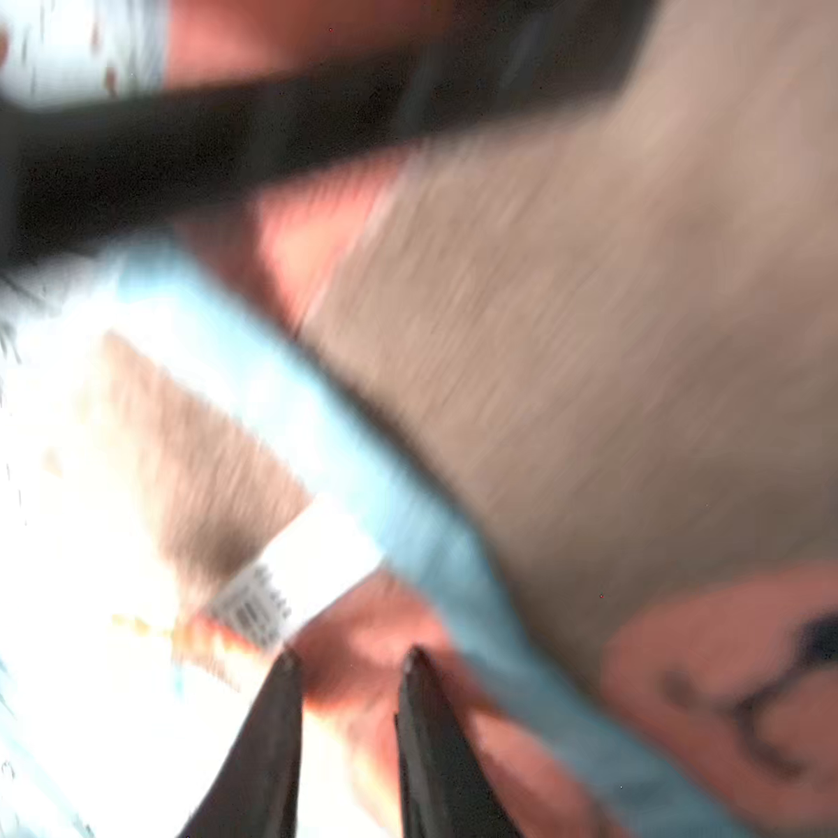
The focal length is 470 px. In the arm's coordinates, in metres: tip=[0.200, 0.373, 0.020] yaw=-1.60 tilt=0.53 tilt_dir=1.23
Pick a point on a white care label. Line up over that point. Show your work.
White care label: pixel (284, 589)
Going straight down, the gripper lands at: (362, 651)
Error right in the picture ~ -0.020 m
Error up in the picture ~ 0.007 m
Picture right, in the arm's axes = (cos(yaw), sin(yaw)) = (cos(-1.60), sin(-1.60)) = (-0.029, -1.000)
Picture up, in the arm's axes = (-sin(yaw), cos(yaw)) = (1.000, -0.029)
Move = error right * picture right + error up * picture up = -0.020 * (-0.029, -1.000) + 0.007 * (1.000, -0.029) = (0.008, 0.020) m
Target = tip + move = (0.200, 0.373) + (0.008, 0.020) = (0.208, 0.393) m
Length of the move = sqrt(0.008**2 + 0.020**2) = 0.022 m
Lined up before moving (within 0.02 m)? 0.022 >= 0.02, so no
